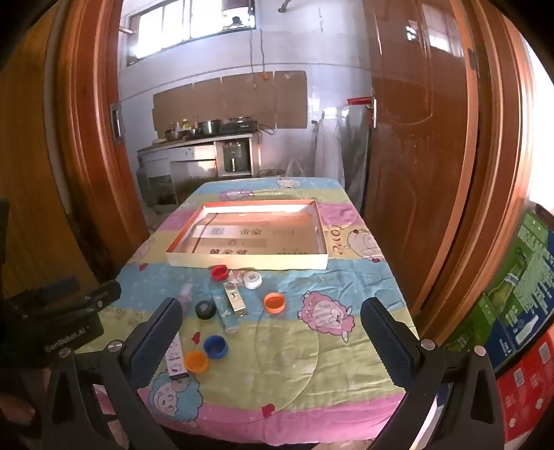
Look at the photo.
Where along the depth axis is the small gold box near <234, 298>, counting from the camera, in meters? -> It's about 0.295 meters away.
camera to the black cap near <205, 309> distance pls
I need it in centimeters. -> Maybe 28.5 centimeters.
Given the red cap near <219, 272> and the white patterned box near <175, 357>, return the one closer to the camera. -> The white patterned box, I think.
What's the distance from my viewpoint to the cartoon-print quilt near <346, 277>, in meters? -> Looks like 0.340 meters.
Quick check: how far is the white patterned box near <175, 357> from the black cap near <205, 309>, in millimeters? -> Approximately 86 millimeters.
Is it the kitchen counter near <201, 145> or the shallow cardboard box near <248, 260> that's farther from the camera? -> the kitchen counter
